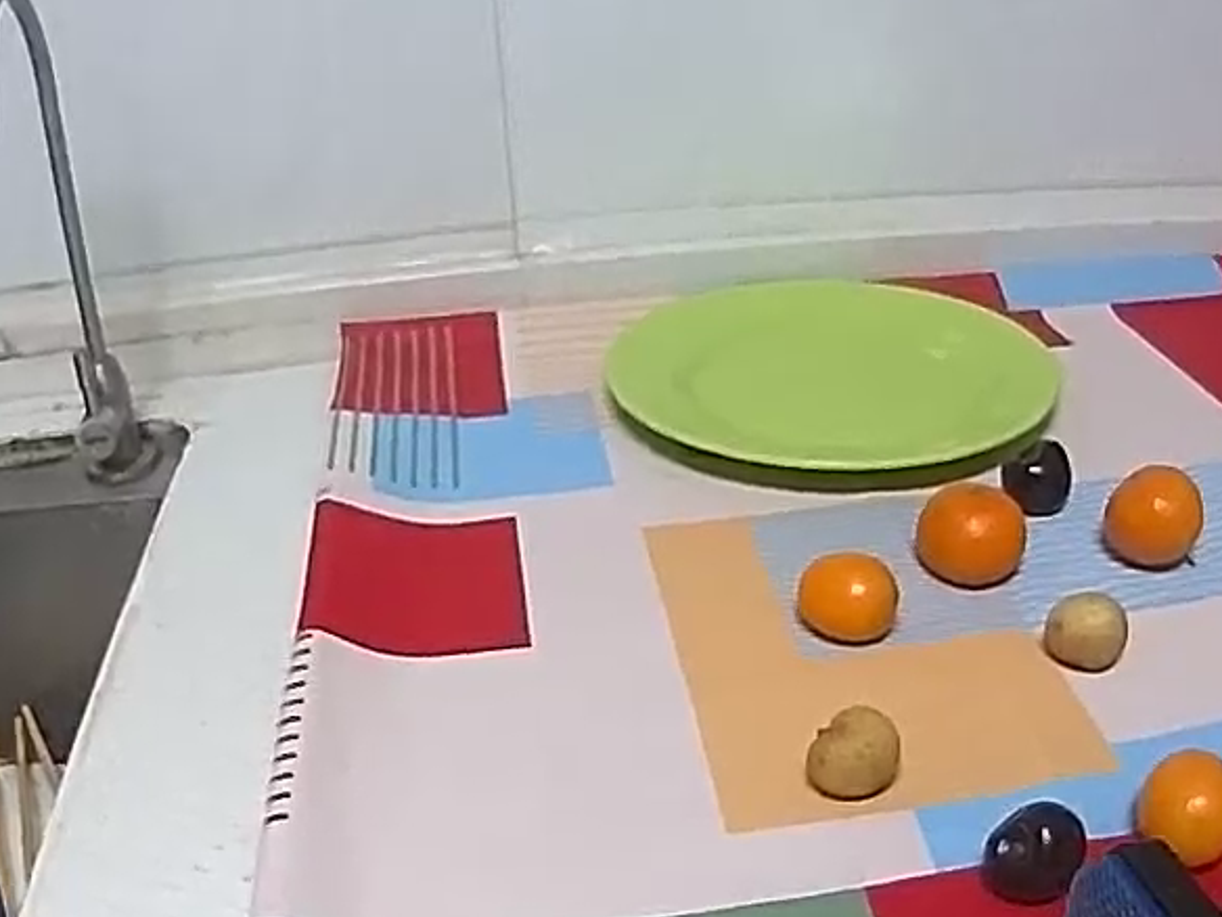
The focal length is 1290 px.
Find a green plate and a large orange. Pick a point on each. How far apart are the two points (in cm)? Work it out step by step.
Green plate: at (823, 377), depth ≈ 62.5 cm
Large orange: at (974, 528), depth ≈ 44.8 cm
Offset in the image plane ≈ 7.0 cm
Depth offset = 62.5 − 44.8 = 17.7 cm
Distance = √(offset in the image plane² + depth offset²) = √(7.0² + 17.7²) = 19.0 cm
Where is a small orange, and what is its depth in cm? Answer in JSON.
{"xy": [846, 595], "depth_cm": 42.7}
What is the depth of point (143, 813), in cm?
38.2
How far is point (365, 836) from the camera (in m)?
0.364
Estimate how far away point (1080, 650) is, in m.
0.403
